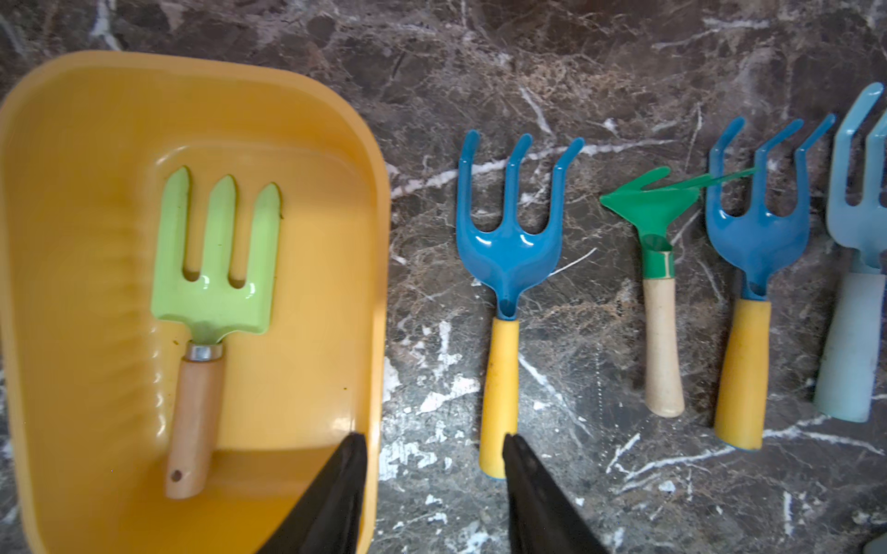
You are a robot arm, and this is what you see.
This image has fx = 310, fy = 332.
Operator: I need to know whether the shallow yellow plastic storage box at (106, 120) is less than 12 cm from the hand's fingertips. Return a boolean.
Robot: False
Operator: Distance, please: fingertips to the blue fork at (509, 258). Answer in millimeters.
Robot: The fingertips are 133 mm from the blue fork at (509, 258).
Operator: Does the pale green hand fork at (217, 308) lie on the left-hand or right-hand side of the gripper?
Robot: It's left for the pale green hand fork at (217, 308).
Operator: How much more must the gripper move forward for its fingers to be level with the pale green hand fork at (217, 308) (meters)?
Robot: That'd be 0.106 m.
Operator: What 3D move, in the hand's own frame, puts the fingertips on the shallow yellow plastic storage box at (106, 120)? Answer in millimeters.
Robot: The TCP reaches the shallow yellow plastic storage box at (106, 120) after a tool-frame translation of 165 mm to the left, 83 mm up and 111 mm forward.
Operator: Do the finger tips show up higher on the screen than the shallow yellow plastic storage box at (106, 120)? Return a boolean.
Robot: False.
